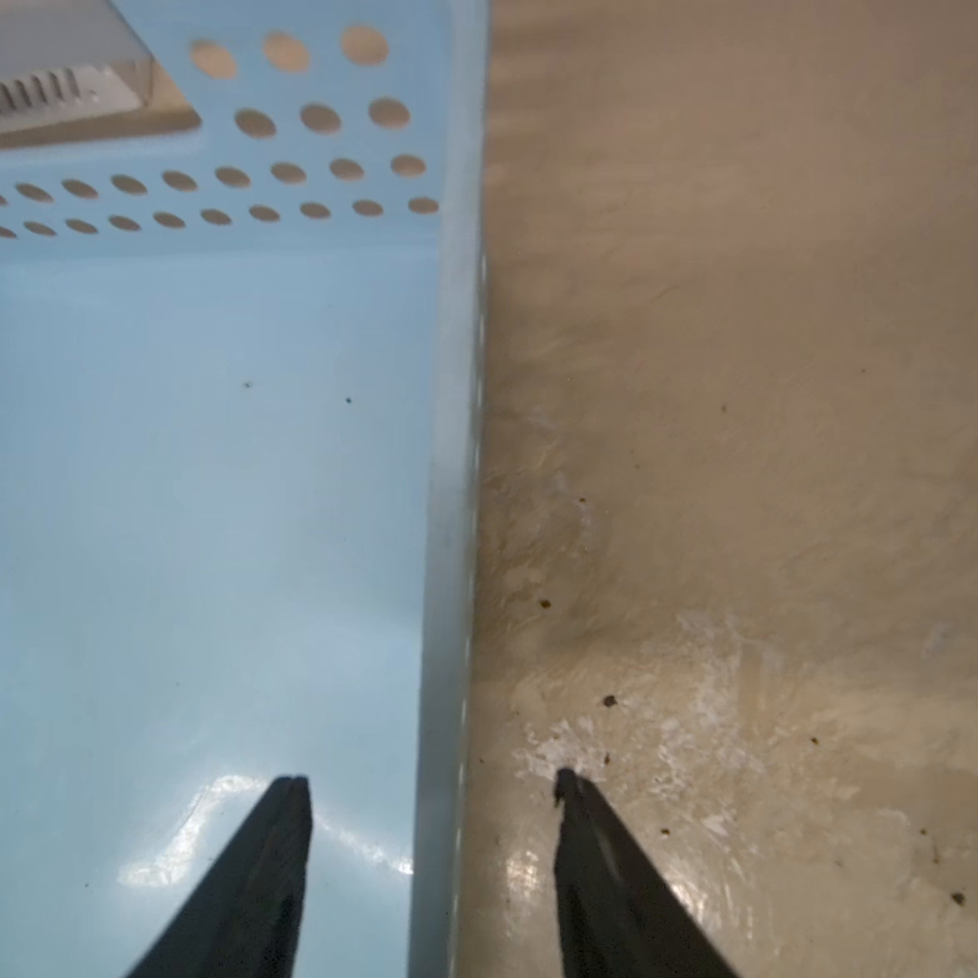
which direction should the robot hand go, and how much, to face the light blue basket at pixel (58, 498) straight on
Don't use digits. left five inches and up zero inches
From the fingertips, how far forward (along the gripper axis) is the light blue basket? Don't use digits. four inches
